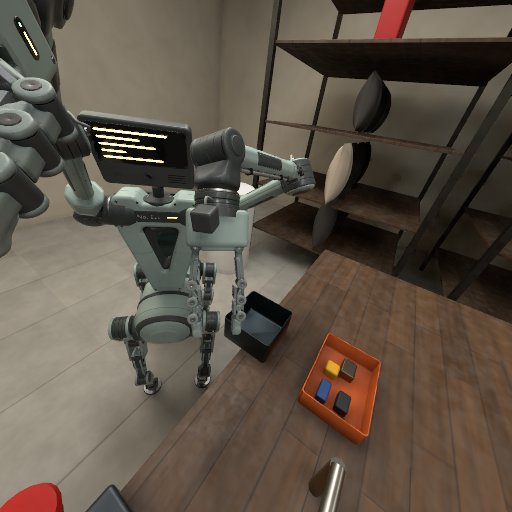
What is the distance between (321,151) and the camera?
10.962ft

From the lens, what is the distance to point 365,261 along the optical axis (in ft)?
6.761

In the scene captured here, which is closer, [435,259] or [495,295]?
[495,295]

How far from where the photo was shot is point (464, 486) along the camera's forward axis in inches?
18.48

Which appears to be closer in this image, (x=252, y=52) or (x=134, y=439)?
(x=134, y=439)

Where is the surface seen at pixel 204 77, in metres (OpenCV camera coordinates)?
(-0.839, -2.907, 3.515)

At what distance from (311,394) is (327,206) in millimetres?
1556

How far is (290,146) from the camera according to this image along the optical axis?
140.59 inches

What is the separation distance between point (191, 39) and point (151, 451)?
4582 mm

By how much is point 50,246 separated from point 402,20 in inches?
132.24

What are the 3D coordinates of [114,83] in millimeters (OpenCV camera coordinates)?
(-1698, -2071, 2591)

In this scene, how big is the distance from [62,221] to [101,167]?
2794mm

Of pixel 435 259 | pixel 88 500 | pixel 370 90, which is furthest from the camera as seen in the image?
pixel 435 259

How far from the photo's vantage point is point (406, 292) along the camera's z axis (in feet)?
3.352

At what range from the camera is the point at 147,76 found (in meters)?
2.845

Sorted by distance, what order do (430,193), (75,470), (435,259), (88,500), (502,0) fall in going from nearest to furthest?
1. (88,500)
2. (75,470)
3. (502,0)
4. (430,193)
5. (435,259)

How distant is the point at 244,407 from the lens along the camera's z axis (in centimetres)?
54.1

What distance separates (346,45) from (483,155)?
2.228 meters

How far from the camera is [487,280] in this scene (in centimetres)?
205.5

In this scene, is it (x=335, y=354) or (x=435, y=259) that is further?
(x=435, y=259)

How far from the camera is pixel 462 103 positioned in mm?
2364

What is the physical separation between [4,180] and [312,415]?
2.221ft

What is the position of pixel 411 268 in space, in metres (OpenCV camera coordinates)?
(1.982, 0.159, 2.752)
